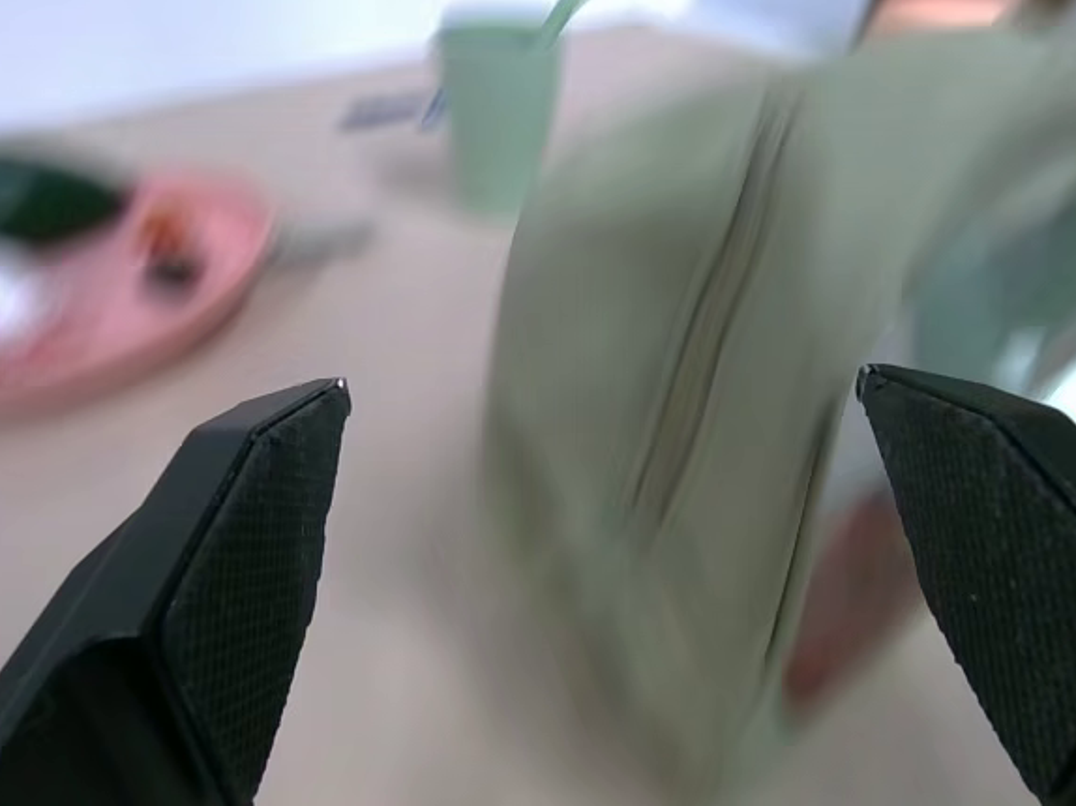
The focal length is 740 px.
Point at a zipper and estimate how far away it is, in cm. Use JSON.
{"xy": [677, 445], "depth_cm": 13.6}
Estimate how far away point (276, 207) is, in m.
0.43
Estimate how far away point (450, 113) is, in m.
0.40
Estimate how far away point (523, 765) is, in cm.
18.9
